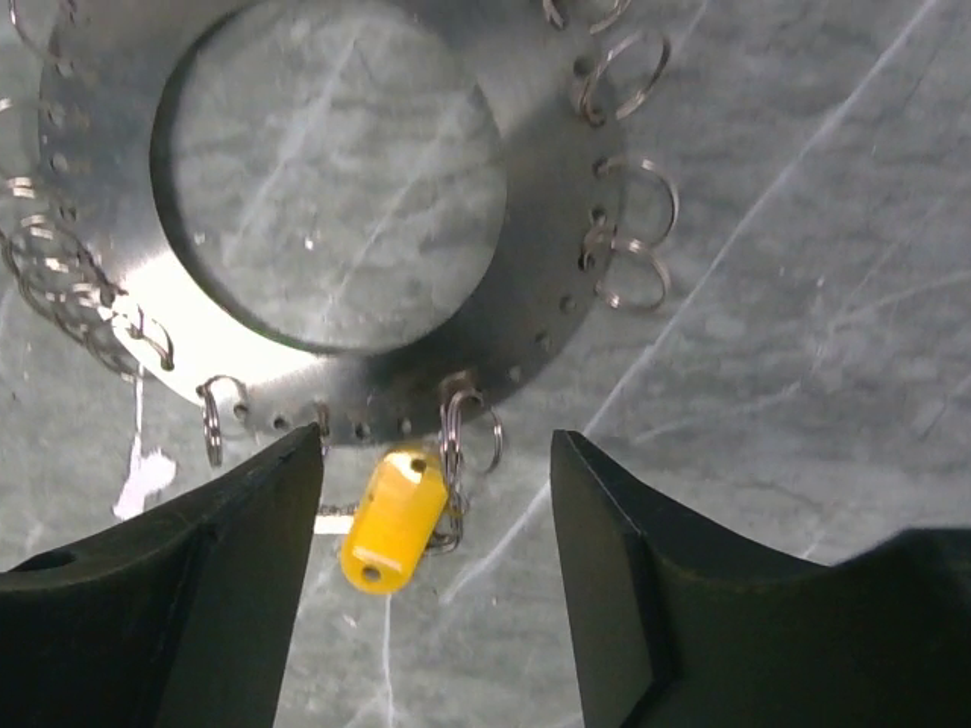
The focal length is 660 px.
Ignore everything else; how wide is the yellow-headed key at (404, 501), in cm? Approximately 2.2 centimeters
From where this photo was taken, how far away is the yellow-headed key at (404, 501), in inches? Approximately 7.3 inches
